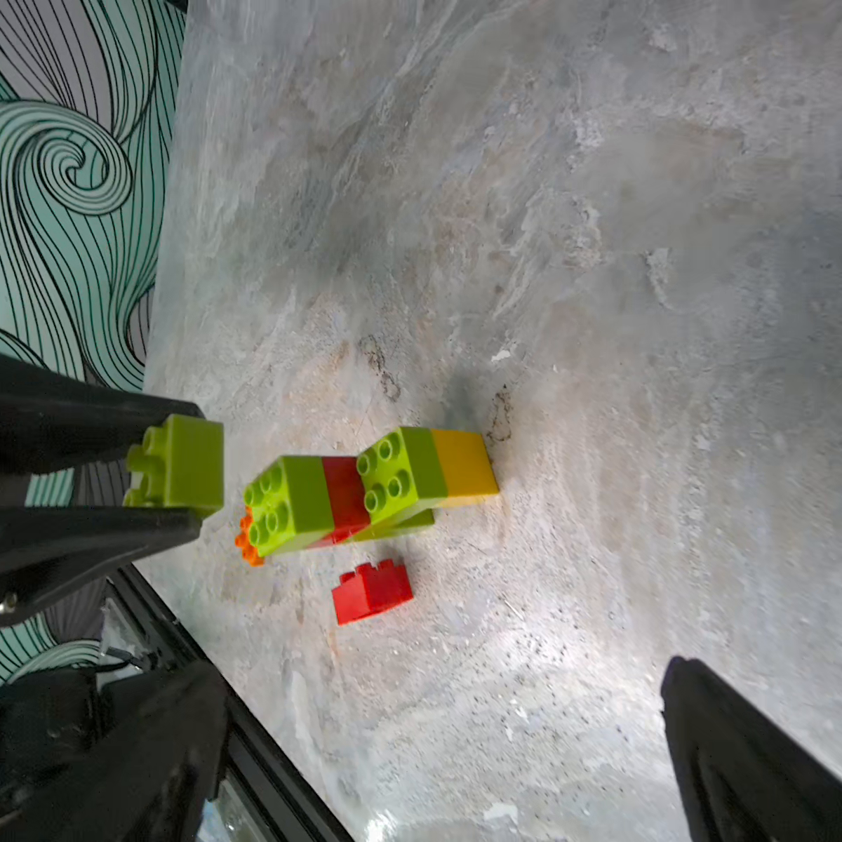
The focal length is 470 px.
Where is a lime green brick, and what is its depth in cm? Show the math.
Position in the image: (179, 457)
Endpoints: (126, 461), (222, 469)
Size in the image = √((222 − 126)² + (469 − 461)²) = 96 px
Physical size ≈ 3.6 cm
Depth = focal length × physical size / size in the image = 470 × 3.6 / 96 = 17.6 cm
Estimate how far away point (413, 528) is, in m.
0.256
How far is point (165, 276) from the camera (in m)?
0.603
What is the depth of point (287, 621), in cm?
35.3
